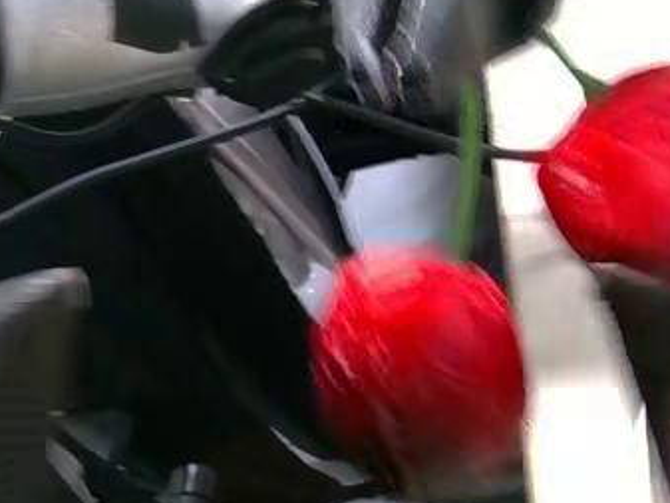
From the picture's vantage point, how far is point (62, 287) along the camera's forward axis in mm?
94

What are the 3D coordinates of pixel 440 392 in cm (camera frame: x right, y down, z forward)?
(1.3, 1.7, 9.8)

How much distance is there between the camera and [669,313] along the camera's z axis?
0.089m

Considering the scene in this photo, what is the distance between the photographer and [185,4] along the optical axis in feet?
1.001

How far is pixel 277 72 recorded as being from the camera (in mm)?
322

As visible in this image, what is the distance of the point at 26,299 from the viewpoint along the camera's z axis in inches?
3.38

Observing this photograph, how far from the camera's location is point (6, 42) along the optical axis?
0.261m

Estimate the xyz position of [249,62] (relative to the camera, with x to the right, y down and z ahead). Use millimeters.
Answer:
(-36, -78, 316)

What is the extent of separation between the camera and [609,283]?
9.7cm

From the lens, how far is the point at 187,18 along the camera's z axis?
12.06 inches

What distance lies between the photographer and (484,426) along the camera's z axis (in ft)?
0.326
